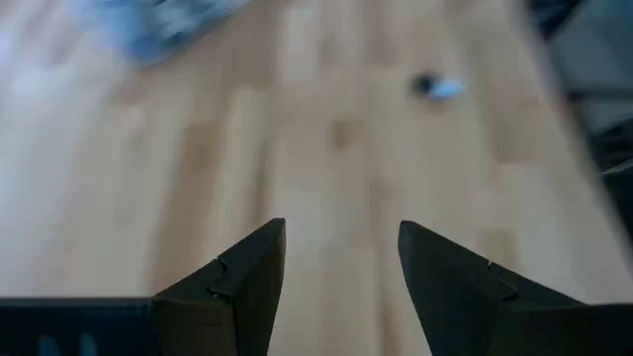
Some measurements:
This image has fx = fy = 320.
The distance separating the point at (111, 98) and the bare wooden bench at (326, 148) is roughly 22.4 cm.
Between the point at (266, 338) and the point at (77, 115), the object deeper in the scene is the point at (77, 115).
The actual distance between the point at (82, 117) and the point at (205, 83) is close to 12.1 cm.
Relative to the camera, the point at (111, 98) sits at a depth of 32.0 cm.
